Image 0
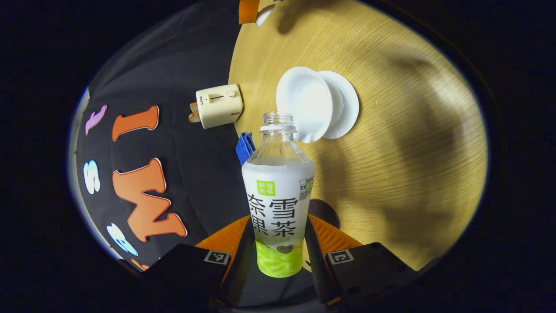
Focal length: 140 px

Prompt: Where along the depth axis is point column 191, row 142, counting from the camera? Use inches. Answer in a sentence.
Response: The depth at point column 191, row 142 is 20.2 inches.

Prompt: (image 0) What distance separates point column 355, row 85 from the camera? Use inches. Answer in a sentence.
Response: The camera's distance to point column 355, row 85 comes out to 4.1 inches.

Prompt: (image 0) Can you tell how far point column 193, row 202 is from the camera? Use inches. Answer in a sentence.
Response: The camera's distance to point column 193, row 202 comes out to 16.9 inches.

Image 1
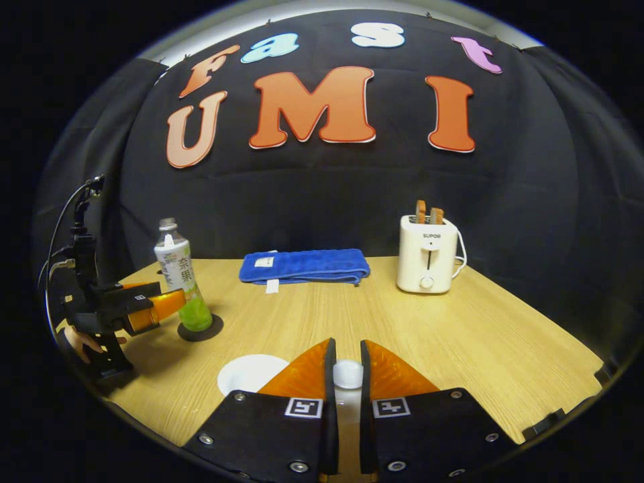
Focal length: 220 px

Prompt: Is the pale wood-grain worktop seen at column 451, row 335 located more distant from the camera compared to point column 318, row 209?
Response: No

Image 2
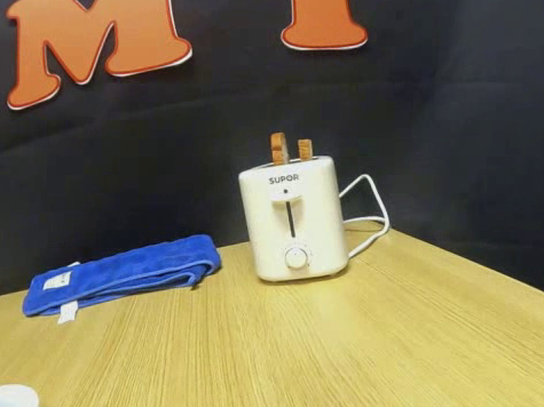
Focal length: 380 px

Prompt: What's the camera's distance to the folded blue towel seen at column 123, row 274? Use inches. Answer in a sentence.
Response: In camera coordinates, the folded blue towel seen at column 123, row 274 has a depth of 21.8 inches.

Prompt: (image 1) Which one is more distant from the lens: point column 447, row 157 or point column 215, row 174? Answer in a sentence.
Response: Between point column 447, row 157 and point column 215, row 174, the more distant from the lens is point column 215, row 174.

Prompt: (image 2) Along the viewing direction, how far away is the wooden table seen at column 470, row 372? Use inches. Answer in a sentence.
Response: The distance between the lens and the wooden table seen at column 470, row 372 is 7.9 inches.

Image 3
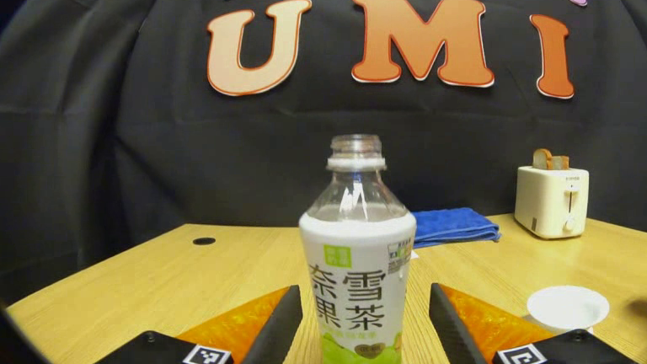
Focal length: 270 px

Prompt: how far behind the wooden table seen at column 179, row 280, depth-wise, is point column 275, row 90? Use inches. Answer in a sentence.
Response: With the wooden table seen at column 179, row 280 set to zero depth, point column 275, row 90 sits at 9.6 inches.

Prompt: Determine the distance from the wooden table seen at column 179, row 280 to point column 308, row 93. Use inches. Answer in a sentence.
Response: A string stretched from the wooden table seen at column 179, row 280 to point column 308, row 93 would measure 19.2 inches.

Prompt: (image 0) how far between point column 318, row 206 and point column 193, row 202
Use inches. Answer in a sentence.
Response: The distance separating point column 318, row 206 and point column 193, row 202 is roughly 17.8 inches.

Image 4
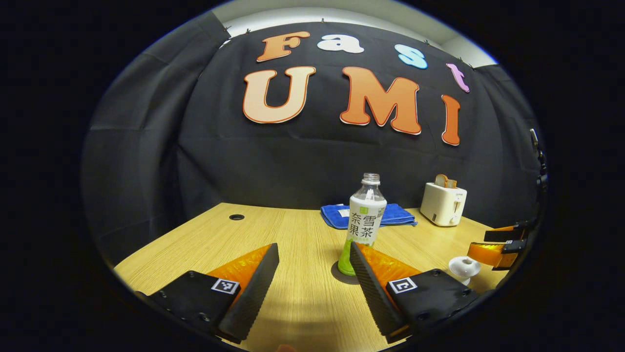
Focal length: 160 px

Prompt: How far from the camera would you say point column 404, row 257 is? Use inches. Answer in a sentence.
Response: Relative to the camera, point column 404, row 257 sits at a depth of 10.1 inches.

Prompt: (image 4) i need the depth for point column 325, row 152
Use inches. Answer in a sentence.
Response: As far as I can tell, point column 325, row 152 is 21.1 inches from the camera.

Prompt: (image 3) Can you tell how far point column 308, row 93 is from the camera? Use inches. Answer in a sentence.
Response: Point column 308, row 93 sits 22.5 inches from the camera.

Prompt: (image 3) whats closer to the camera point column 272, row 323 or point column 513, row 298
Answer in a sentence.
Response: Comparing point column 272, row 323 and point column 513, row 298, the smaller distance from the camera belongs to point column 272, row 323.

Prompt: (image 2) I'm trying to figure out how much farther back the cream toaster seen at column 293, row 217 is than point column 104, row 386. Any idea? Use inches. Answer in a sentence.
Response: How much farther the cream toaster seen at column 293, row 217 is than point column 104, row 386 from the camera: 7.5 inches.

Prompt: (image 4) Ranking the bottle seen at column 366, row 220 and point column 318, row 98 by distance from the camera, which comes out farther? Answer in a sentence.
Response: Measured from the camera, the farther of the bottle seen at column 366, row 220 and point column 318, row 98 is point column 318, row 98.

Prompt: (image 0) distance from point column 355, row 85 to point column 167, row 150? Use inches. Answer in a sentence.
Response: In the real scene, point column 355, row 85 and point column 167, row 150 are separated by 25.5 inches, point to point.

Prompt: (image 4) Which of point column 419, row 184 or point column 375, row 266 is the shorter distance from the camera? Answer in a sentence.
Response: Weighing point column 419, row 184 against point column 375, row 266 for camera distance, the nearer is point column 375, row 266.

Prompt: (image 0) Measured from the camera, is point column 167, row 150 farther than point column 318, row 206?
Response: Yes

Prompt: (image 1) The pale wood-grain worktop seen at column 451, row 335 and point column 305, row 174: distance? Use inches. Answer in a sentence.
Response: A string stretched from the pale wood-grain worktop seen at column 451, row 335 to point column 305, row 174 would measure 23.0 inches.

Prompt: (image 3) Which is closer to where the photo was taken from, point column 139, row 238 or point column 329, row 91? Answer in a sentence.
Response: From the camera's viewpoint, the closer of point column 139, row 238 and point column 329, row 91 is point column 329, row 91.

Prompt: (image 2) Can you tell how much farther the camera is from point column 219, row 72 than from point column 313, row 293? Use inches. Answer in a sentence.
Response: Along the optical axis, point column 219, row 72 is offset behind point column 313, row 293 by 8.4 inches.

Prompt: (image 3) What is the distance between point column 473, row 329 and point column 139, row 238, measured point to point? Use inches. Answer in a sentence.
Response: From point column 473, row 329 to point column 139, row 238 it is 33.4 inches.

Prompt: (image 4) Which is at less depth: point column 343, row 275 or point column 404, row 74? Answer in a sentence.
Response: Between point column 343, row 275 and point column 404, row 74, the lens is nearest to point column 343, row 275.

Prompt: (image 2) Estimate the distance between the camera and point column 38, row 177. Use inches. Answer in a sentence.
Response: Point column 38, row 177 appears at a camera distance of 24.6 inches.

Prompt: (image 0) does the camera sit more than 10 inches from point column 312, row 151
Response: No

